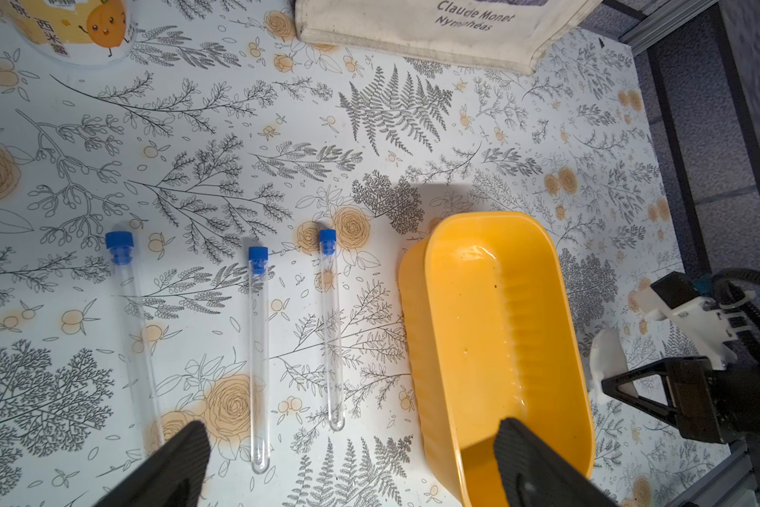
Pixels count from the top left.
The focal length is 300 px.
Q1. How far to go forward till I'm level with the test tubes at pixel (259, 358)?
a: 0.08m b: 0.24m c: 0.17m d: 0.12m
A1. d

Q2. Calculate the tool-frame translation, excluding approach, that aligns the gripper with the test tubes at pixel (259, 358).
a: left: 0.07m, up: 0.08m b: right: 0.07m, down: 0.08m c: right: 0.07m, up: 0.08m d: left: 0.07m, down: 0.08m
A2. d

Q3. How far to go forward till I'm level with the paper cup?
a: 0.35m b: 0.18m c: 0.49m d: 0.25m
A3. b

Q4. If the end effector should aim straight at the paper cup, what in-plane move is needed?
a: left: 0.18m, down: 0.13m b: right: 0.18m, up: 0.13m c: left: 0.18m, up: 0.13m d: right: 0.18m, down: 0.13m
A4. c

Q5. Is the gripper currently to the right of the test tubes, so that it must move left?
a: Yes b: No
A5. a

